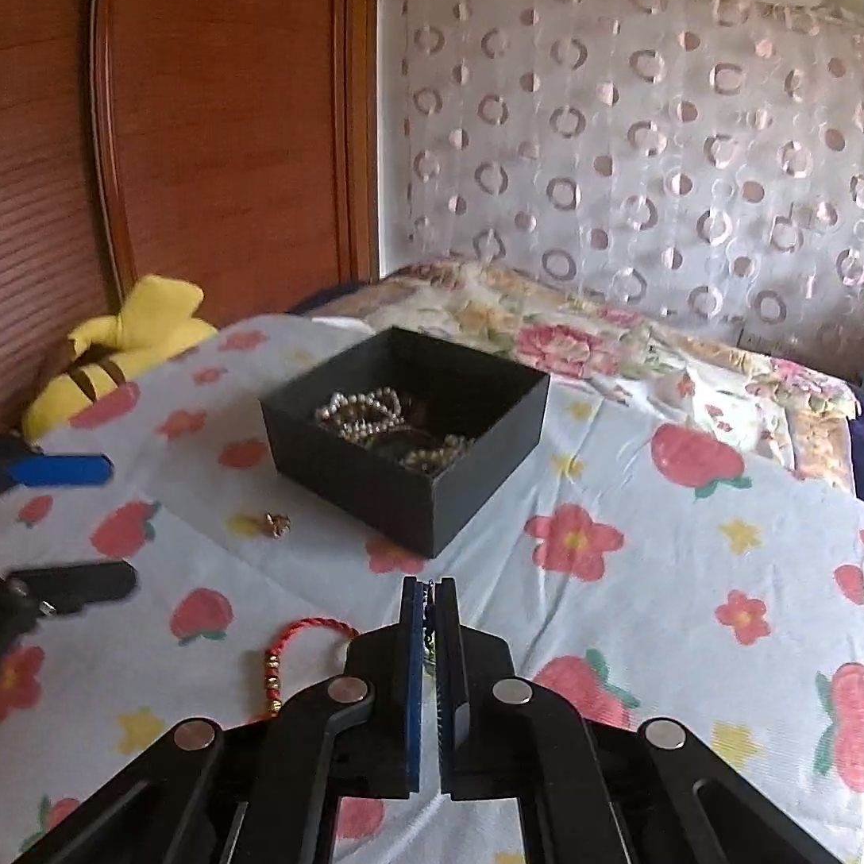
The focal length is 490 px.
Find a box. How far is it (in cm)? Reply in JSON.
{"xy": [485, 398], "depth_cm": 32.1}
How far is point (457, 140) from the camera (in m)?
1.80
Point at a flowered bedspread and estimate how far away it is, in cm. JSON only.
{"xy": [649, 566], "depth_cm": 24.7}
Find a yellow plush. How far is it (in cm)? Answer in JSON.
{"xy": [154, 325], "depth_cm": 66.0}
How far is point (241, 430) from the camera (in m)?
0.35
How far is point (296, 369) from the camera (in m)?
0.42
